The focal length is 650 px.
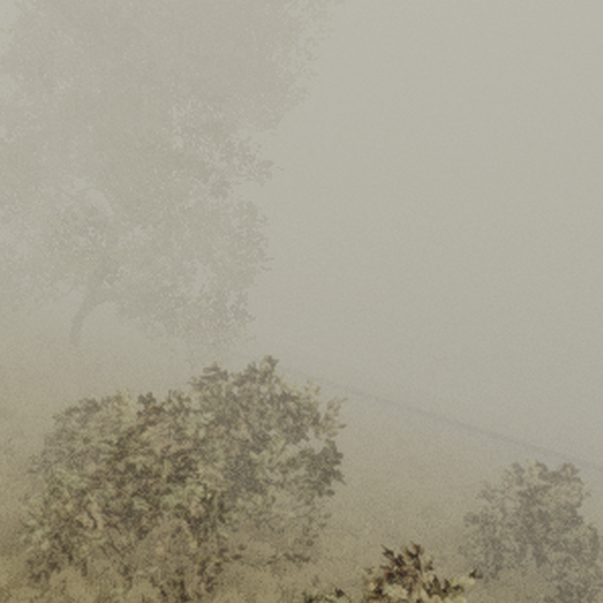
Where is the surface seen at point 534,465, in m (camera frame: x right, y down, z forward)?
(5.18, 3.73, 14.59)

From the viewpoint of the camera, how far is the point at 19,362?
68.6ft

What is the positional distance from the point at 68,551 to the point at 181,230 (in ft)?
66.2

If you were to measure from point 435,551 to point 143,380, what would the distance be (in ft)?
45.0

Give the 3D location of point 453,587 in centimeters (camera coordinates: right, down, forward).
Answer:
(161, 308, 681)

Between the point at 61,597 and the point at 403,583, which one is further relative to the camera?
the point at 61,597

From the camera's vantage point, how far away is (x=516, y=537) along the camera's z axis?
563 inches

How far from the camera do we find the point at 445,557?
1478 centimetres

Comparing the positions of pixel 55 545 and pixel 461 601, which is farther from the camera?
pixel 55 545

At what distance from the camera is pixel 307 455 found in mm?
11584

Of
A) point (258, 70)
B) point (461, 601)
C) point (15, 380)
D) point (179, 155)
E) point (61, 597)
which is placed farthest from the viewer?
point (258, 70)

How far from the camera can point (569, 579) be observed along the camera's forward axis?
51.0 ft

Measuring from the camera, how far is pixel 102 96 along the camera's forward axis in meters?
23.5

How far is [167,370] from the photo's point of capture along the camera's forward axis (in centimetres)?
2878

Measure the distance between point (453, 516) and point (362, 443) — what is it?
8.02 metres

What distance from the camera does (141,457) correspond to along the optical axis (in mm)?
8650

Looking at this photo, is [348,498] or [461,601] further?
[348,498]

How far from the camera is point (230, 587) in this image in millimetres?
9463

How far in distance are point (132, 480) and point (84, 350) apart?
18112mm

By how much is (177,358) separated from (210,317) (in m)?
7.96

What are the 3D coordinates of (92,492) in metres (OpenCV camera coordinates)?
(-3.01, 2.75, 8.94)

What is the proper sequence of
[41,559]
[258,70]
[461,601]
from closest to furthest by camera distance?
1. [461,601]
2. [41,559]
3. [258,70]
